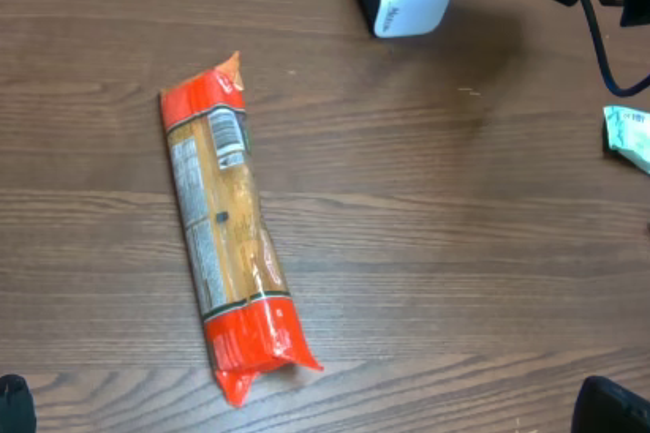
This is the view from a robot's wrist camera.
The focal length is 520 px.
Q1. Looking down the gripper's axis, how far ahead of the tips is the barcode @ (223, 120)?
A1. about 14.9 inches

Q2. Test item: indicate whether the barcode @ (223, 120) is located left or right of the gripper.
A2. left

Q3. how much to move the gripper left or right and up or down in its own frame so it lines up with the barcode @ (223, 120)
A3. 2.5 inches to the left, 1.9 inches down

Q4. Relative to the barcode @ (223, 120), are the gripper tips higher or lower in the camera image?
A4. lower

